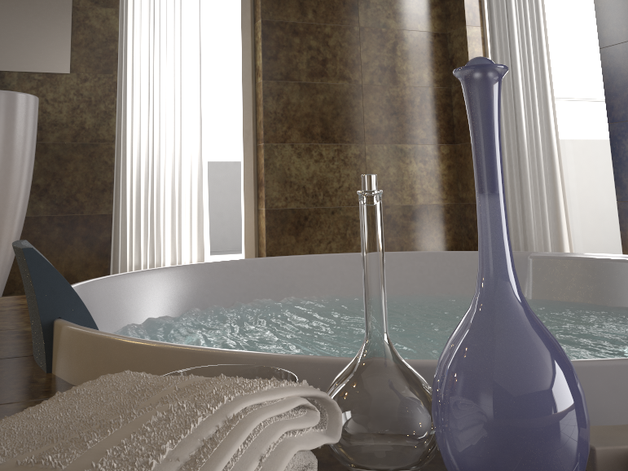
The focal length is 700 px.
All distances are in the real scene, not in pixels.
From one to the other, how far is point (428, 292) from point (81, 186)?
6.18 feet

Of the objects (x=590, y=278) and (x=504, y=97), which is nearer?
(x=590, y=278)

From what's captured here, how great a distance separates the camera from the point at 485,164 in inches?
27.0

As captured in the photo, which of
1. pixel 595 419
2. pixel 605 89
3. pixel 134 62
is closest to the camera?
pixel 595 419

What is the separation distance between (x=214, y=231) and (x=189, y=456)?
6031 mm

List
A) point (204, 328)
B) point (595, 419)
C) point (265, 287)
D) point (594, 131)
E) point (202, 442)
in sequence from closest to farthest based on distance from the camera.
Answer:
point (202, 442), point (595, 419), point (204, 328), point (265, 287), point (594, 131)

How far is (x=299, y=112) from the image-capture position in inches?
157

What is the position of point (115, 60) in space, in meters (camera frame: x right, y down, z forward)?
(-1.04, -0.89, 3.55)

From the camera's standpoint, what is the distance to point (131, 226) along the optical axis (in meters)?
3.59

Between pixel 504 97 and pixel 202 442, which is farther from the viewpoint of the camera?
pixel 504 97

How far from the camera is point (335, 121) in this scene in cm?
408

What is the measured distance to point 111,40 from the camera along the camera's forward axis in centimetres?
354

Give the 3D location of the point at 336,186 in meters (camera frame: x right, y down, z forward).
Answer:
(0.13, -0.28, 4.10)

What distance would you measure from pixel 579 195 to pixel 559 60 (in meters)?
0.80

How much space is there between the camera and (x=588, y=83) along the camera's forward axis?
164 inches

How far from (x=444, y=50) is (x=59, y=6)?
92.8 inches

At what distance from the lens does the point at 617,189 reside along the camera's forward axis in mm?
3333

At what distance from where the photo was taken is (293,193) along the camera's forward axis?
13.1 feet

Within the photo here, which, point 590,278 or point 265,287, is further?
point 265,287

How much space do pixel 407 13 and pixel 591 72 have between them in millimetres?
1142

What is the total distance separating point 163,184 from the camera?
366cm

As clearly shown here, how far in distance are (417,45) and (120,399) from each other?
12.9 feet

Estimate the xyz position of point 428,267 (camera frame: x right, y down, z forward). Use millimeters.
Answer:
(398, 103, 2572)
